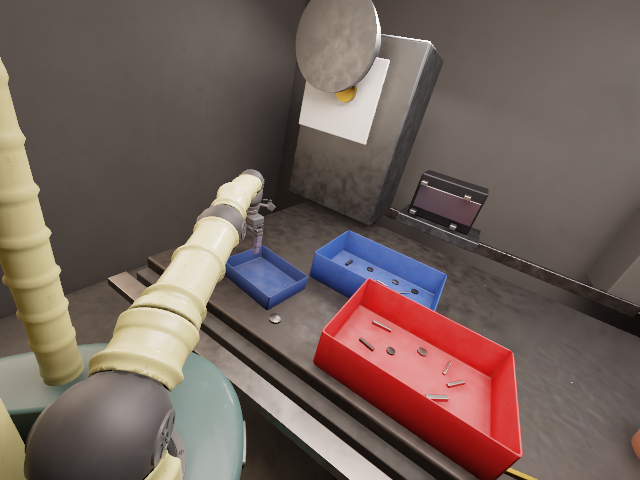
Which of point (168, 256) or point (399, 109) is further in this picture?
point (399, 109)

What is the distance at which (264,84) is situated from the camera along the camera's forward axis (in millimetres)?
2347

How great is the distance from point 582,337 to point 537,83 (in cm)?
155.8

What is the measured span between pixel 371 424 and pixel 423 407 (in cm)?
14.7

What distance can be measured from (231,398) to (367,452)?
17.07 inches

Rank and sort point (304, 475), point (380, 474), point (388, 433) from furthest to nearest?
point (304, 475) → point (388, 433) → point (380, 474)

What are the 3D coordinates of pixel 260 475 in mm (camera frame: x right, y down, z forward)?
(-246, 972, 1149)

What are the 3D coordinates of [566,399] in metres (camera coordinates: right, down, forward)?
(0.780, 0.505, 0.880)

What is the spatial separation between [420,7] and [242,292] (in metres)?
2.300

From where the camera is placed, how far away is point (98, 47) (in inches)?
53.66

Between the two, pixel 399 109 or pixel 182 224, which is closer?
pixel 399 109

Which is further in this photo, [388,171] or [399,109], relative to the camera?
[388,171]

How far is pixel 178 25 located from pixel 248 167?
1.145m

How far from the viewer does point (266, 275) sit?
42.77 inches

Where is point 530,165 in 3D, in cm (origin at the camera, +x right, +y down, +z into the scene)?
(145.6, -51.5, 192.5)

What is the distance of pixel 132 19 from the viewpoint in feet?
4.688

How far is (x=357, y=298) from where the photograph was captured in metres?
0.962

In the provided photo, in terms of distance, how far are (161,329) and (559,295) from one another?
2646 mm

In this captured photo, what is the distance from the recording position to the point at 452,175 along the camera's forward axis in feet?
7.178

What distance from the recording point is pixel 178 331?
338mm

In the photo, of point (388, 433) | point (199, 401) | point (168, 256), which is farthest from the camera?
point (168, 256)

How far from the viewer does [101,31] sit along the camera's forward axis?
1.348 m

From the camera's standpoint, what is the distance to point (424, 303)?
1156 millimetres
